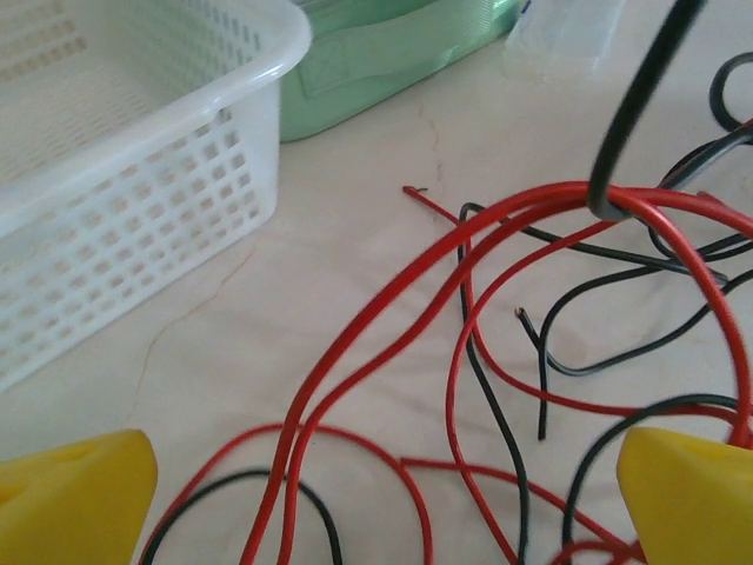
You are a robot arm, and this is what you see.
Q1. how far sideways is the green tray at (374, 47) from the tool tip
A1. left 0.005 m

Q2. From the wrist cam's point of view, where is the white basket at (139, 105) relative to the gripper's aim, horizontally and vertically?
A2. left 0.183 m, then up 0.042 m

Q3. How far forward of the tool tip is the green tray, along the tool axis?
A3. 0.245 m

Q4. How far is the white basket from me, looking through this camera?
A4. 0.345 m

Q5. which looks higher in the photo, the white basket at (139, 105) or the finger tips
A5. the white basket at (139, 105)

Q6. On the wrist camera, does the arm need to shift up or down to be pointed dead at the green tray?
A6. up

